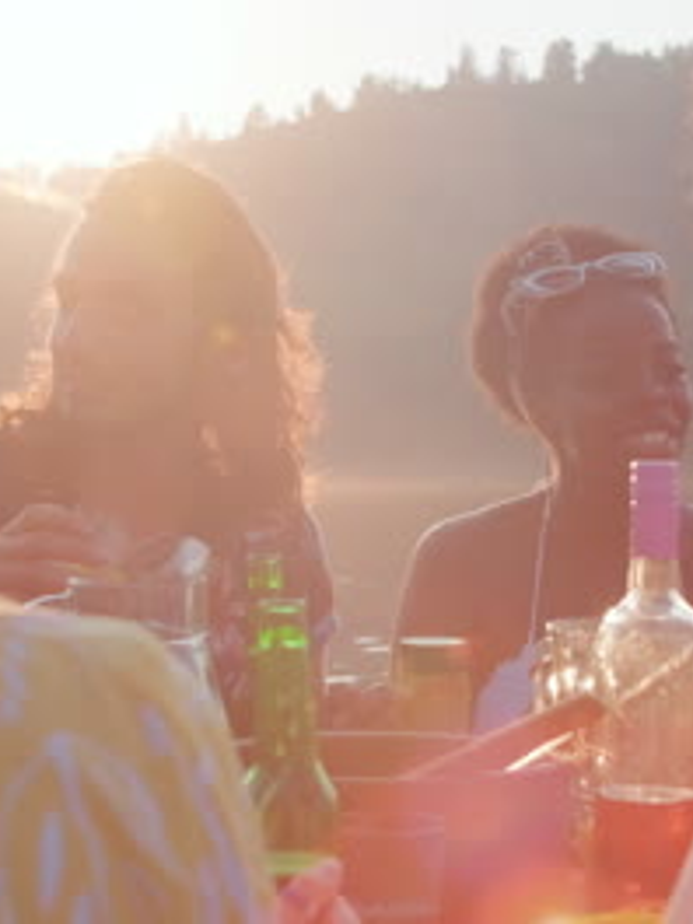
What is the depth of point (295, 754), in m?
1.408
